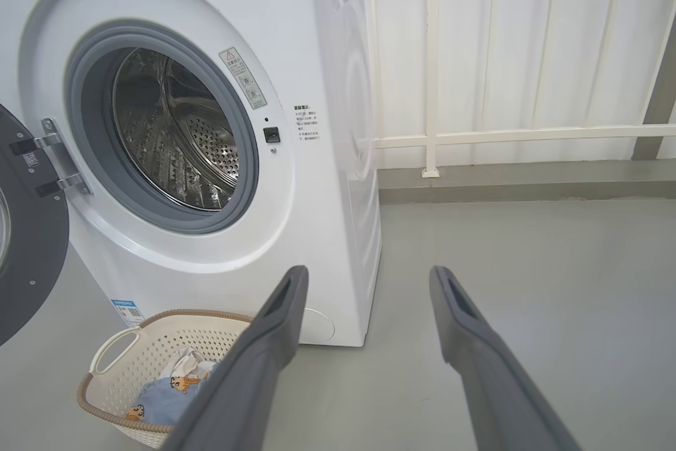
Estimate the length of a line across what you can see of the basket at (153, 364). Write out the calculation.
Real size: about 22.0 cm
Edges: (111, 422), (193, 310)
Size in the image = sqrt((193 - 111)^2 + (422 - 310)^2) = 139 px
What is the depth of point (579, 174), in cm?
114.6
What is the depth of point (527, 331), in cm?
64.0
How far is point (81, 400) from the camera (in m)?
0.46
